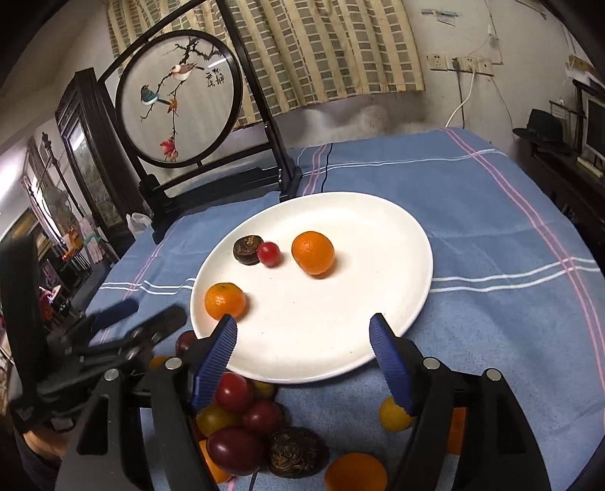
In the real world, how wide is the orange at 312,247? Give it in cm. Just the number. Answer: 3.9
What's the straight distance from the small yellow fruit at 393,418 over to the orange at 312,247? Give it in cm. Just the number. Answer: 16.4
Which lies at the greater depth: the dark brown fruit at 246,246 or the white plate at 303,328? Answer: dark brown fruit
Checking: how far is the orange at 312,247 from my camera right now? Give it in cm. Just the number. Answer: 22.3
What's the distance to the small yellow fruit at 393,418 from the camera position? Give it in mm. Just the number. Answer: 114
